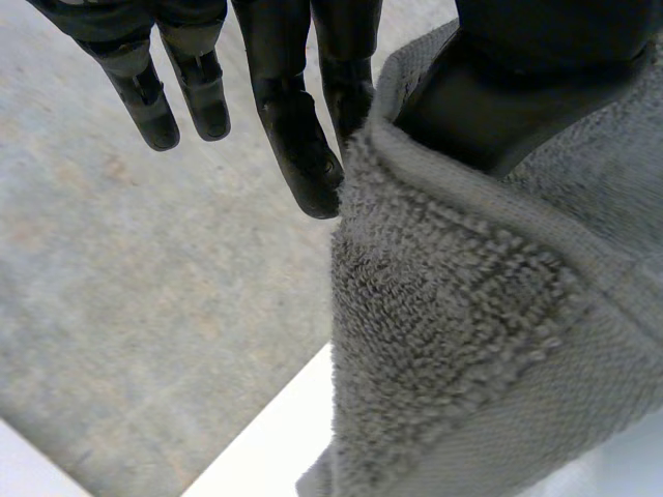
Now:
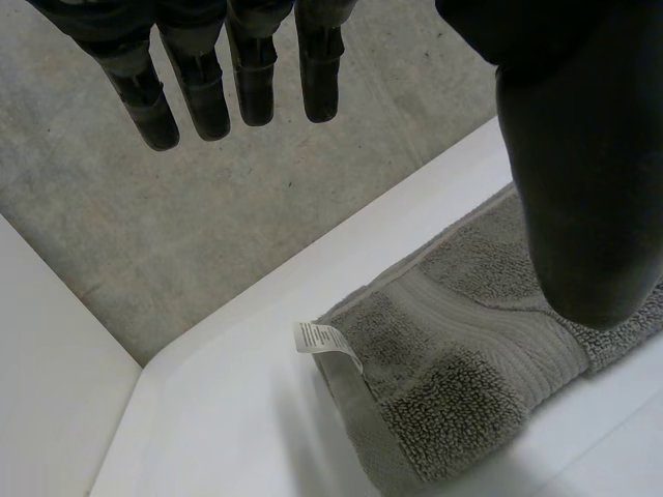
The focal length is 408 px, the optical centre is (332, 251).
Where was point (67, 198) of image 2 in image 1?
[49, 363]
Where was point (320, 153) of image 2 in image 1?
[305, 267]
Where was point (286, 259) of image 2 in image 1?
[288, 381]
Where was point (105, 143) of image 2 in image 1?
[85, 298]
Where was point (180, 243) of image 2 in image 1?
[175, 387]
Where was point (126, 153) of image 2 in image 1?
[109, 304]
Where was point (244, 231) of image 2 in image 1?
[241, 360]
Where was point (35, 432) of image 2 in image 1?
out of view
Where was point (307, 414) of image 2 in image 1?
out of view
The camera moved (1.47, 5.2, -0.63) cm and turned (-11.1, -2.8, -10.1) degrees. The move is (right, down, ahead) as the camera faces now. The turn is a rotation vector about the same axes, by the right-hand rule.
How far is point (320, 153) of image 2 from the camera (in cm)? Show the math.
Same point in image 1: (305, 267)
Lens distortion: small
Corrected for the turn = (305, 267) rotated by (11.1, 2.8, 10.1) degrees = (329, 185)
Parallax in y = 185 - 153 = 32 px
Pixels from centre = 185 - 251 = -66 px
Depth = (focal length × move down - pixels from centre × move ahead) / parallax = (408 × 5.2 - (-66) × (-0.63)) / 32 = (2121.6 - 41.58) / 32 = 2080.02 / 32 = 65.0 cm
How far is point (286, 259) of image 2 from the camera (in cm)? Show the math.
Same point in image 1: (288, 381)
Lens distortion: small
Corrected for the turn = (288, 381) rotated by (11.1, 2.8, 10.1) degrees = (295, 291)
Parallax in y = 291 - 259 = 32 px
Pixels from centre = 291 - 251 = 40 px
Depth = (focal length × move down - pixels from centre × move ahead) / parallax = (408 × 5.2 - 40 × (-0.63)) / 32 = (2121.6 - (-25.2)) / 32 = 2146.8 / 32 = 67.1 cm
